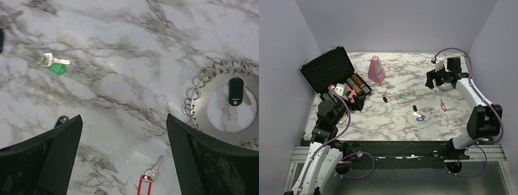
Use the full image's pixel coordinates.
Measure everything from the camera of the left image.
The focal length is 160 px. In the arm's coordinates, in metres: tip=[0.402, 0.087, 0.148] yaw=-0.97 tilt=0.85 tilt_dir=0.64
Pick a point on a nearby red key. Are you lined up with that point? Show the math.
Nearby red key: at (153, 170)
Spot straight below the gripper: (130, 108)
Error right in the picture ≈ 0.039 m
Error up in the picture ≈ -0.114 m
Picture right, in the arm's axes = (cos(yaw), sin(yaw)) = (cos(-0.97), sin(-0.97)) = (0.565, -0.825)
Picture up, in the arm's axes = (-sin(yaw), cos(yaw)) = (0.825, 0.565)
Move = error right * picture right + error up * picture up = 0.039 * (0.565, -0.825) + (-0.114) * (0.825, 0.565) = (-0.072, -0.097) m
New position = tip + move = (0.402, 0.087) + (-0.072, -0.097) = (0.330, -0.010) m
Distance to move = sqrt((-0.072)^2 + (-0.097)^2) = 0.121 m
Lined up (within 0.02 m)? 0.121 >= 0.02, so no
